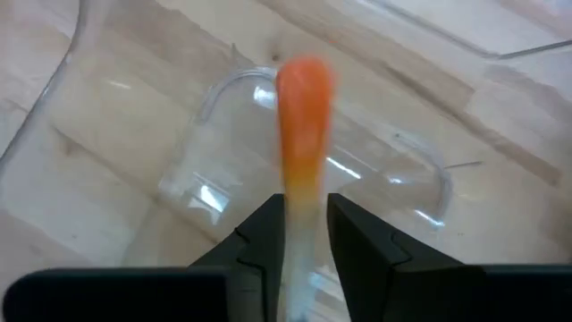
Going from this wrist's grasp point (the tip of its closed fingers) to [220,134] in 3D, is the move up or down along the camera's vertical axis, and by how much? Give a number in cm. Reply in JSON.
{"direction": "up", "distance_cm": 3.3}

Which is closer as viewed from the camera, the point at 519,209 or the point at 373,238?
the point at 373,238

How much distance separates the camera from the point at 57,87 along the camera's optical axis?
158 mm

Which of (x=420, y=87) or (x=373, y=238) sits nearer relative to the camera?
(x=373, y=238)

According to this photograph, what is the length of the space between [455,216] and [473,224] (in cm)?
1.2

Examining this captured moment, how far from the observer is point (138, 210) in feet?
0.502

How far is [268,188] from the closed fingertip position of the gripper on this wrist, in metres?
0.052

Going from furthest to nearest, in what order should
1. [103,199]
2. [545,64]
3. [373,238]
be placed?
[545,64], [103,199], [373,238]

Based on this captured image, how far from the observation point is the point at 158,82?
0.163m

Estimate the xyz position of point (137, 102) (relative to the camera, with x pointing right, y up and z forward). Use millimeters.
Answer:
(-83, 33, 161)

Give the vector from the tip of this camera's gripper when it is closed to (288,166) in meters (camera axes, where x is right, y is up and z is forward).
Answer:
(-0.009, 0.016, 0.047)

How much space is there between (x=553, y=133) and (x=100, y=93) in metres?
0.270

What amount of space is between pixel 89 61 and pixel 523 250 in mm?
271

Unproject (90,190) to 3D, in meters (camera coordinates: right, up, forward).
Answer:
(-0.106, -0.015, 0.156)

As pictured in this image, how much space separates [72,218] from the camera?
15.4 centimetres

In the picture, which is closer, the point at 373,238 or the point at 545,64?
the point at 373,238

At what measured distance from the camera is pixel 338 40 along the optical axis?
0.173 m

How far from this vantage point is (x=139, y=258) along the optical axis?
0.493 ft

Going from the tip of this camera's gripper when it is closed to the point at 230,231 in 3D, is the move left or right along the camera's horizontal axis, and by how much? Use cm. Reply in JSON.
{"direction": "left", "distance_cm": 4.0}

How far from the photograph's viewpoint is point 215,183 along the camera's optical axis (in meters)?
0.157

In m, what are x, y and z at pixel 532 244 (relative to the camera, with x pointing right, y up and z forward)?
(0.144, -0.049, 0.168)

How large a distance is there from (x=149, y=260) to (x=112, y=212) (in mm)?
32

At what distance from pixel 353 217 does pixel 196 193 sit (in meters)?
0.098

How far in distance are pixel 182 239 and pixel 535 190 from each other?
0.207m

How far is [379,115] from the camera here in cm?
17.0

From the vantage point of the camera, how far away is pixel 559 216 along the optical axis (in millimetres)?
171

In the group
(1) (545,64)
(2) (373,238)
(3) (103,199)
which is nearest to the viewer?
(2) (373,238)
